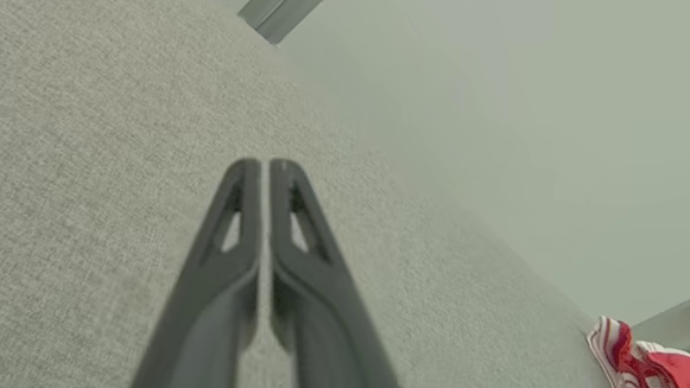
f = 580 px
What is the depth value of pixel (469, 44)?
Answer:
83.6 cm
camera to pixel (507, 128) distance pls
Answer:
93.5 cm
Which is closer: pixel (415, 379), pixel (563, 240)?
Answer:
Pixel (415, 379)
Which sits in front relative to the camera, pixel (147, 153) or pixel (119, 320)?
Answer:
Pixel (119, 320)
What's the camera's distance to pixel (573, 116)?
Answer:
92.7 cm
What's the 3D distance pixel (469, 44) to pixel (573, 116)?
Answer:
21.0 cm
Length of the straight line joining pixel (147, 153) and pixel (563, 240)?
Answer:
96.7 cm
